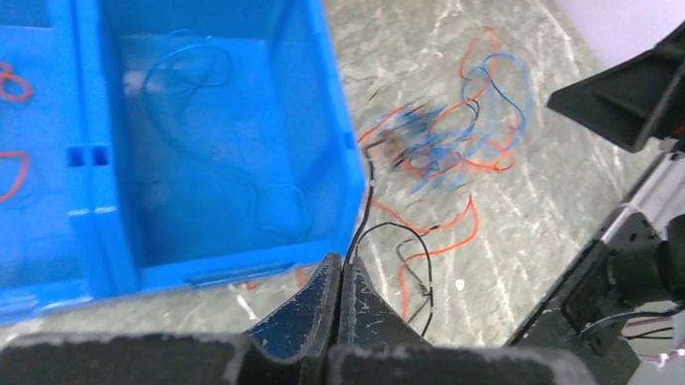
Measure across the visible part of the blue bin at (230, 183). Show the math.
Actual span ~ 14.9 cm
Opposite edges: (88, 134), (347, 112)
Apparent span = sqrt((347 - 88)**2 + (134 - 112)**2) = 260 px
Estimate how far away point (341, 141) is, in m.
0.28
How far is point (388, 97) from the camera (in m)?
0.45
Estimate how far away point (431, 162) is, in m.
0.44
